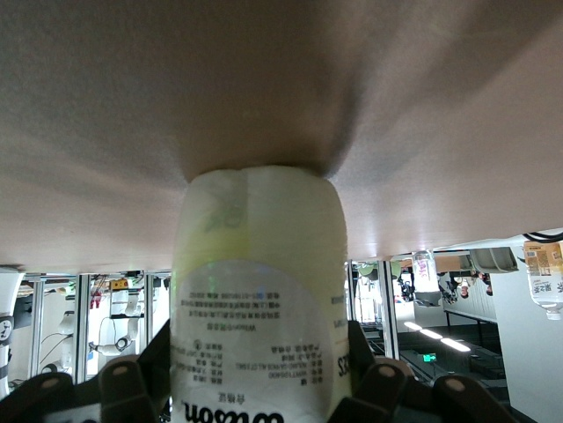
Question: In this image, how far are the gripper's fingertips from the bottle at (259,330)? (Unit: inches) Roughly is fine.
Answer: approximately 3 inches

